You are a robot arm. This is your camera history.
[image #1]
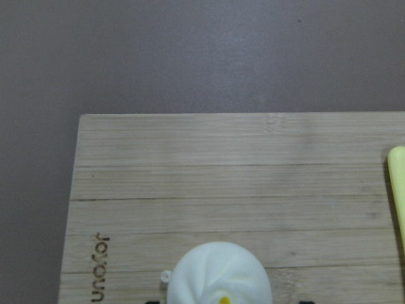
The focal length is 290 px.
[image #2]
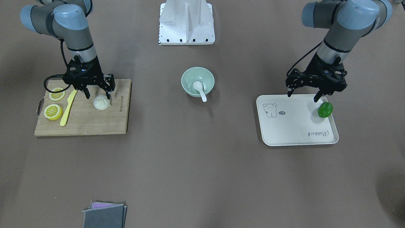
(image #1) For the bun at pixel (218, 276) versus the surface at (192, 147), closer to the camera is the bun at pixel (218, 276).
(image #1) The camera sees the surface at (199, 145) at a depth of 8.4 in.
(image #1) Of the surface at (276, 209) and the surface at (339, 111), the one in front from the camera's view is the surface at (276, 209).
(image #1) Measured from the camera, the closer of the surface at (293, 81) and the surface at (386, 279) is the surface at (386, 279).
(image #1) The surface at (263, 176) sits 8.2 in from the camera.
